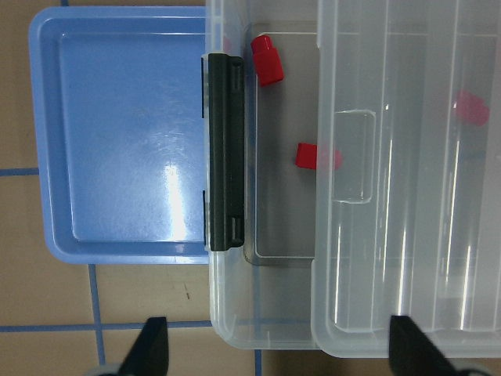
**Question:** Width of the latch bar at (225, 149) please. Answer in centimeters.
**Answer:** 3.2 cm

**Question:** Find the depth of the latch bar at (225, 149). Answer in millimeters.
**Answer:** 330 mm

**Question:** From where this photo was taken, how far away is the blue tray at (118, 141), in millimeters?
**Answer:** 497 mm

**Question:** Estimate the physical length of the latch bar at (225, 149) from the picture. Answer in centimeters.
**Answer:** 17.7 cm

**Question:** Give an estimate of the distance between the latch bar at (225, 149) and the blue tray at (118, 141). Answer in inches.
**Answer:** 9.2 in

